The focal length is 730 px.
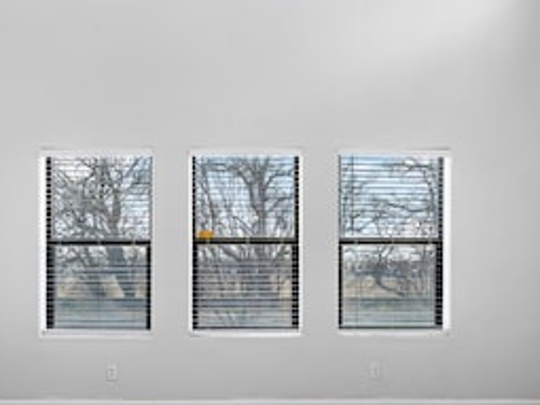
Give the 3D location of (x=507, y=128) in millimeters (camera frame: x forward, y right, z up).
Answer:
(5787, 1836, 563)

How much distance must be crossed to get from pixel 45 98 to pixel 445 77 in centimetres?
311

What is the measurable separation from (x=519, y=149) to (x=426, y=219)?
88cm

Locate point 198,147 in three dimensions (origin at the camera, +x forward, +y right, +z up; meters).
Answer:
(5.68, -0.56, 0.42)

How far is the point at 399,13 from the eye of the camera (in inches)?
228

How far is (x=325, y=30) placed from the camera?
18.9 feet

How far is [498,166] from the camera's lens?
576cm

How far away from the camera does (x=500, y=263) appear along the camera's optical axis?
5.70 meters

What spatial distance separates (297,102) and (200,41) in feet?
2.92

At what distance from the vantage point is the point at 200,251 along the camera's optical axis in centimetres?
571

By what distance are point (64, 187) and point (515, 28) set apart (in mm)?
3737

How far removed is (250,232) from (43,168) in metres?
1.71

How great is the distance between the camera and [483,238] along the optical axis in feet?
18.7

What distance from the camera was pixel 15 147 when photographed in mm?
5633

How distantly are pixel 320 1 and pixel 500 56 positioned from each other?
1459mm

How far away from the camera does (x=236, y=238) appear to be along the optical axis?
5.73 meters

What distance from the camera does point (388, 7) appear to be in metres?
5.79

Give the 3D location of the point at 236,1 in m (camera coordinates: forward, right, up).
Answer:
(5.75, -0.27, 1.54)
